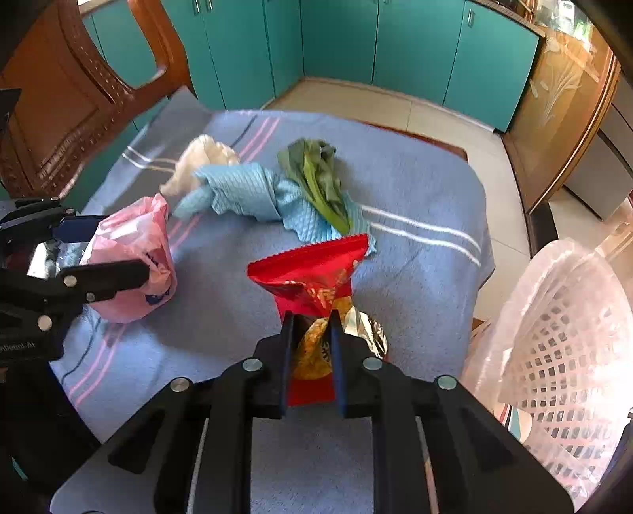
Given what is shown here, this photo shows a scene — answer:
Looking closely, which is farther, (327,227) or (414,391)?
(327,227)

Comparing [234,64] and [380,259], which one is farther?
[234,64]

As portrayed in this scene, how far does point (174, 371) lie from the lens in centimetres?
13.1

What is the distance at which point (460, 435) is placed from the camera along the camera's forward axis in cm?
4.3

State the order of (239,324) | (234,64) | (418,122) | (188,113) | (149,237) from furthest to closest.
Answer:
(418,122) → (234,64) → (188,113) → (239,324) → (149,237)

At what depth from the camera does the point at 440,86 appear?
3.134ft

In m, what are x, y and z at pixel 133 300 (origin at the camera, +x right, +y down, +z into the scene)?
(-0.108, 0.026, 0.116)

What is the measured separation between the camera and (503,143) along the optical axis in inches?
38.50

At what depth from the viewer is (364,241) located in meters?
0.129

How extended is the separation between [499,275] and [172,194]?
0.852 meters

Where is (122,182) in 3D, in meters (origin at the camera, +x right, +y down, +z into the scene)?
(-0.257, -0.100, 0.240)

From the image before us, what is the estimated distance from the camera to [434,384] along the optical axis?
66 mm

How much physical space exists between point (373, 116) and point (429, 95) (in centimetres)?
43.1

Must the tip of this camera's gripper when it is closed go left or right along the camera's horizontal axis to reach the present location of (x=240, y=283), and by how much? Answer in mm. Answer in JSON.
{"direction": "left", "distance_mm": 52}

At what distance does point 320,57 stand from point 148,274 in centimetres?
151.4

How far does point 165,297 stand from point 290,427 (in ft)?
0.362

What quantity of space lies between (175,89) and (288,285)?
0.345 metres

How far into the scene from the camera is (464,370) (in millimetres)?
115

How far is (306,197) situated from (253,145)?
0.121m

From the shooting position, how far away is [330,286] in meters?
0.112

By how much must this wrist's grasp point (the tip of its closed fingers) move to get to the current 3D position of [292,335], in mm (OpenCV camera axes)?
(-10, -3, -29)

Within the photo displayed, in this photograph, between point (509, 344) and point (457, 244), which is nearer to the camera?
point (509, 344)

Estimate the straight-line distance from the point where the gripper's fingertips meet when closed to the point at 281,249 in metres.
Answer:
0.066

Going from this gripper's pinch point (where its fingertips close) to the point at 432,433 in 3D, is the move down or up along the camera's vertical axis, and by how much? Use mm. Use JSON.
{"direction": "down", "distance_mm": 19}

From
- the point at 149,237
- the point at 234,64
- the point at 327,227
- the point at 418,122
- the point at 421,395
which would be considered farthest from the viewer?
the point at 418,122

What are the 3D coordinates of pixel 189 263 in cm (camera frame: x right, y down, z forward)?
(-9.7, 0.6, 17.3)

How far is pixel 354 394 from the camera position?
6.7 centimetres
